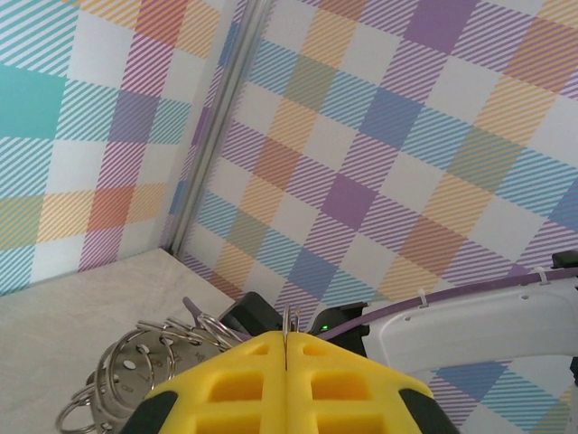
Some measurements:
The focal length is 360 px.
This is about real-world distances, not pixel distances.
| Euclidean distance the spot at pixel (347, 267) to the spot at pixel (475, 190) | 11.0 inches. |
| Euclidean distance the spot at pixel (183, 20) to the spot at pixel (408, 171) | 18.6 inches. |
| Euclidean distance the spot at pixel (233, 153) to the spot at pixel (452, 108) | 17.7 inches. |
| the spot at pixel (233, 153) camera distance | 31.5 inches. |
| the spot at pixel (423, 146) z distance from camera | 25.1 inches. |
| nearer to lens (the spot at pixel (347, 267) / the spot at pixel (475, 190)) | The spot at pixel (475, 190). |
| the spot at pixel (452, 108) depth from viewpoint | 23.9 inches. |
